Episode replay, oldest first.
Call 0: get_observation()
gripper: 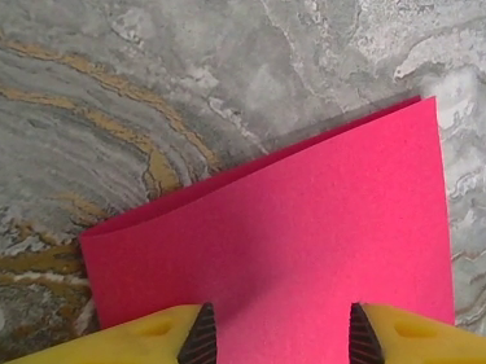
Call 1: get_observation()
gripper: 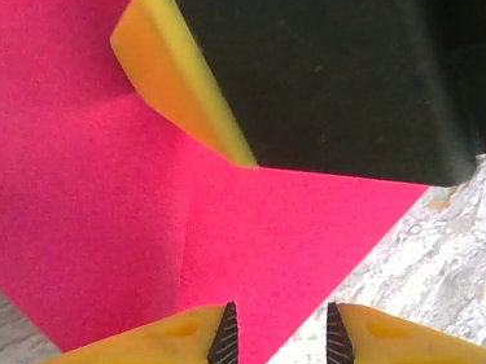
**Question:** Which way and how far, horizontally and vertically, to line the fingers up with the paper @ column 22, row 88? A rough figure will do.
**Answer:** 51 millimetres to the left and 38 millimetres up, roughly.

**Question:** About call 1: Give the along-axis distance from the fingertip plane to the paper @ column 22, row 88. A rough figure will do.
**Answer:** Estimated 25 millimetres.

